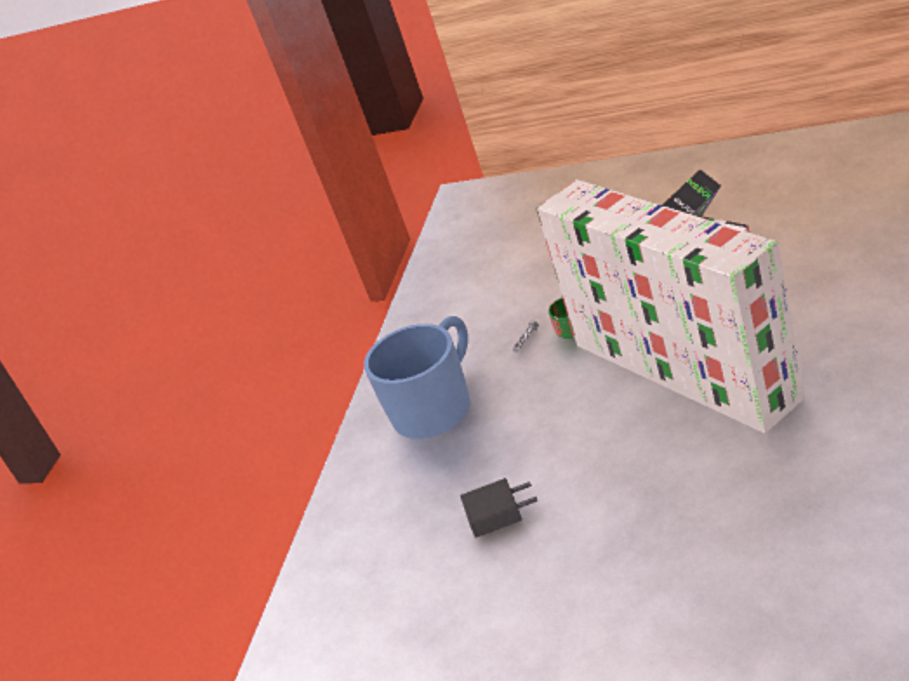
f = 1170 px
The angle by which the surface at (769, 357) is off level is 90°.
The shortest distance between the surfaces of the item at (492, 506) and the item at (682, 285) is 6.0 inches.
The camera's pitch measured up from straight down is 56°.
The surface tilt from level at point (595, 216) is 1°.
